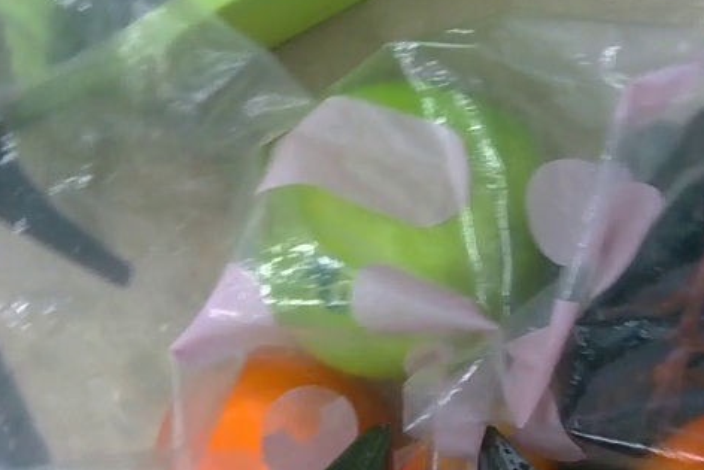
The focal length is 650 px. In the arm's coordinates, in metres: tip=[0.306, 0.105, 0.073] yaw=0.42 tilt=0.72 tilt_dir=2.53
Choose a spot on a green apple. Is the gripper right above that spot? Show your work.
Green apple: at (327, 236)
Where the gripper would land: (427, 435)
Error right in the picture ≈ -0.013 m
Error up in the picture ≈ 0.045 m
Picture right, in the arm's axes = (cos(yaw), sin(yaw)) = (cos(0.42), sin(0.42)) = (0.913, 0.408)
Picture up, in the arm's axes = (-sin(yaw), cos(yaw)) = (-0.408, 0.913)
Move = error right × picture right + error up × picture up = -0.013 × (0.913, 0.408) + 0.045 × (-0.408, 0.913) = (-0.030, 0.036) m
New position = tip + move = (0.306, 0.105) + (-0.030, 0.036) = (0.276, 0.141) m
Distance to move = √((-0.030)² + 0.036²) = 0.047 m
Lined up (within 0.02 m)? 0.047 ≥ 0.02, so no
